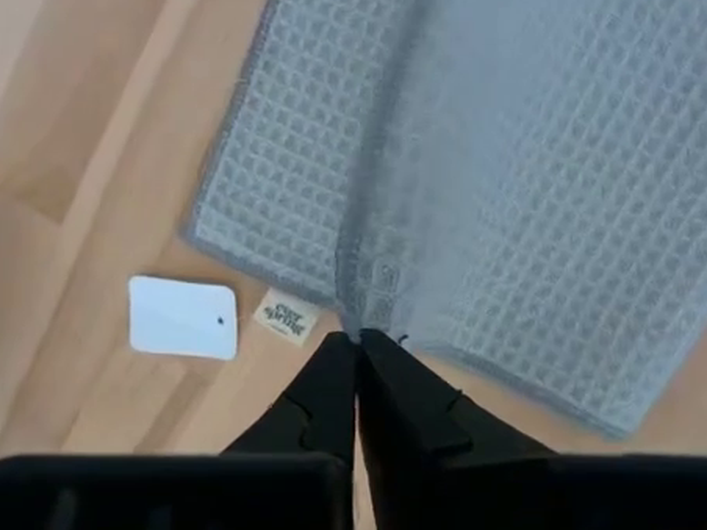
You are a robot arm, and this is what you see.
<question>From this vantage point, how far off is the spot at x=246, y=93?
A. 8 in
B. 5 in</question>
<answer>A.</answer>
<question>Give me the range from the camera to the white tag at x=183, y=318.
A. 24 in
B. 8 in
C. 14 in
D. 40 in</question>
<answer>B.</answer>
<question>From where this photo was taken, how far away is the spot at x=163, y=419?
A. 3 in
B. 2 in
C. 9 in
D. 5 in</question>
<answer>C.</answer>
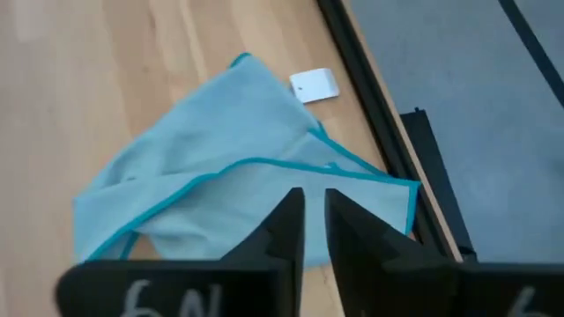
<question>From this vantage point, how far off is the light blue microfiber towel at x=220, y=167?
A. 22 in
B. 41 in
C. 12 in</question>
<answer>C.</answer>
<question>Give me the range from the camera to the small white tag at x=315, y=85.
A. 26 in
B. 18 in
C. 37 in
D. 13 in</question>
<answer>D.</answer>
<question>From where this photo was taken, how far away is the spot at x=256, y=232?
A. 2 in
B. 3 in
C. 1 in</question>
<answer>B.</answer>
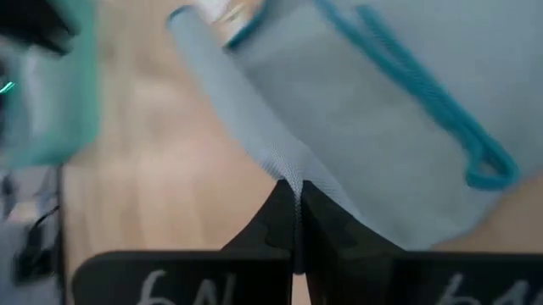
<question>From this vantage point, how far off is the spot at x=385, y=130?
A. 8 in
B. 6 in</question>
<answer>B.</answer>
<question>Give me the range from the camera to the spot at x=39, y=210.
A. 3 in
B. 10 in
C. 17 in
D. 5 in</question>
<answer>C.</answer>
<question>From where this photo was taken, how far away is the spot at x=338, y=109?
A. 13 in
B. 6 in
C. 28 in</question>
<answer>B.</answer>
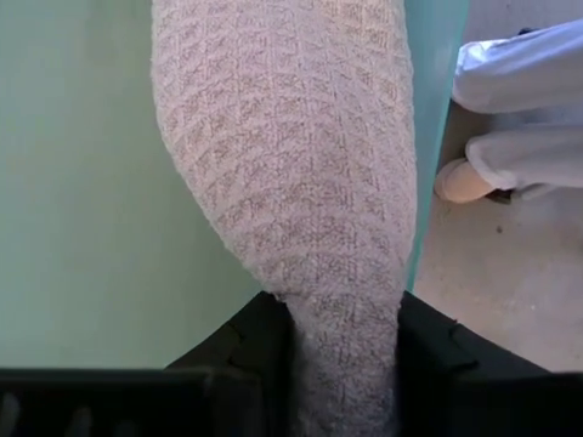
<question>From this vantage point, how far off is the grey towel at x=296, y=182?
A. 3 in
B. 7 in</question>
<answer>A.</answer>
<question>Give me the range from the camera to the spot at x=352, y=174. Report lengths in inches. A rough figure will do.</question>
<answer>3 in</answer>
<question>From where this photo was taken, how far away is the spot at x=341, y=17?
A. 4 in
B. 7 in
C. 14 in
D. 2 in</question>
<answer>A.</answer>
